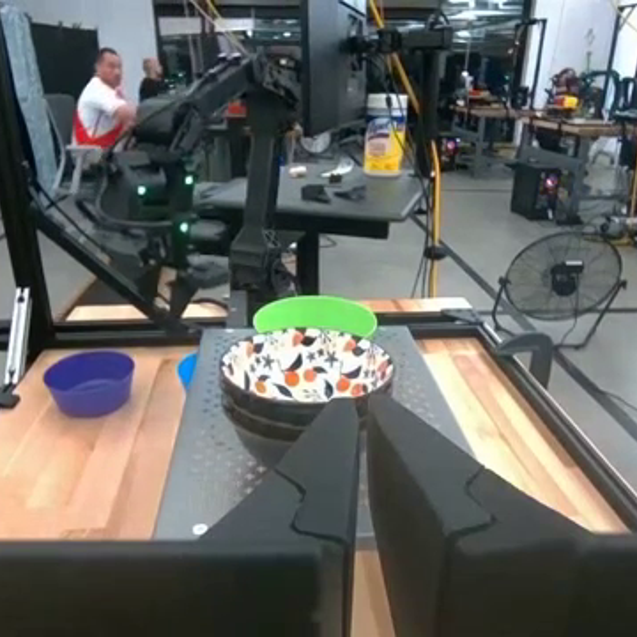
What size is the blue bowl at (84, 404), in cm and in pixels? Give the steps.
Real size ≈ 11.8 cm
Edge pixels: (46, 383), (130, 383)
Size in pixels = 130 - 46 = 84 px
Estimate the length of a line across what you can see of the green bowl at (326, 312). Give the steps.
Real size ≈ 12.1 cm
Edge pixels: (259, 312), (376, 318)
Size in pixels = √((376 - 259)² + (318 - 312)²) = 117 px
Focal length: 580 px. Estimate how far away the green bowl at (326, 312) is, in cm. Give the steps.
Depth = focal length · real size / size in pixels = 580 · 12.1 / 117 = 60.0 cm
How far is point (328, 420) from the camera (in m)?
0.091
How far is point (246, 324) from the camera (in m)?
0.945
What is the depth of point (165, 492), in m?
0.397
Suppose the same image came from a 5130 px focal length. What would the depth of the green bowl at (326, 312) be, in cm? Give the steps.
Depth = focal length · real size / size in pixels = 5130 · 12.1 / 117 = 530.5 cm
